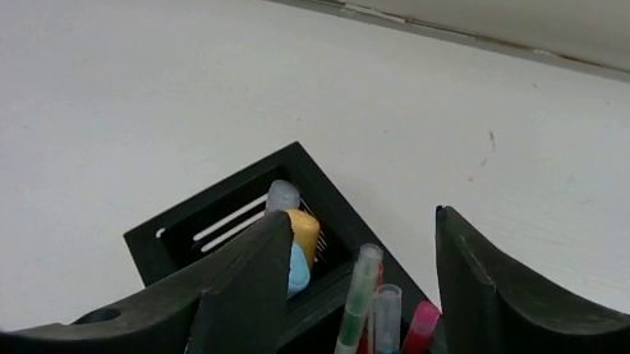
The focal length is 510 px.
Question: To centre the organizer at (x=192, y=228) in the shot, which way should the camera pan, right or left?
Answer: left

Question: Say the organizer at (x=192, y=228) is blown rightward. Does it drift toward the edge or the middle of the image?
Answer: the middle

